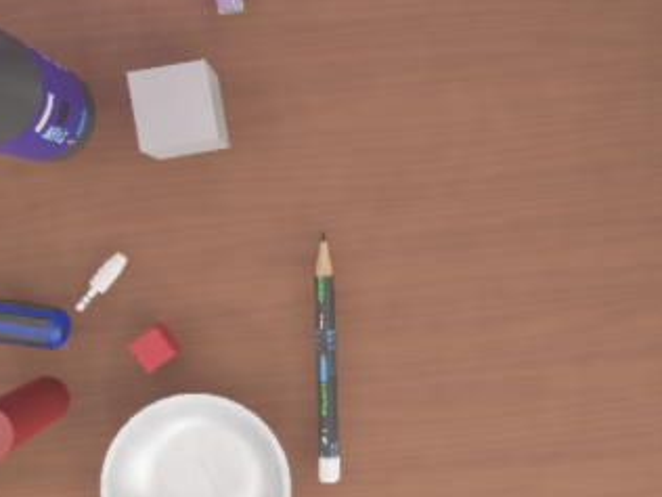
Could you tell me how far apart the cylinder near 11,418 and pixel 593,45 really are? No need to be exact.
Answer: 32 cm
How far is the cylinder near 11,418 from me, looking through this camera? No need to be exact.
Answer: 30 cm
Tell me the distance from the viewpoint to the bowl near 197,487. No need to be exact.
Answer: 36 cm
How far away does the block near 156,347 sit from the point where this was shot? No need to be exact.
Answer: 34 cm
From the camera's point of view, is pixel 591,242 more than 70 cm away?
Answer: no
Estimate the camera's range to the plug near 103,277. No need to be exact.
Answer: 35 cm
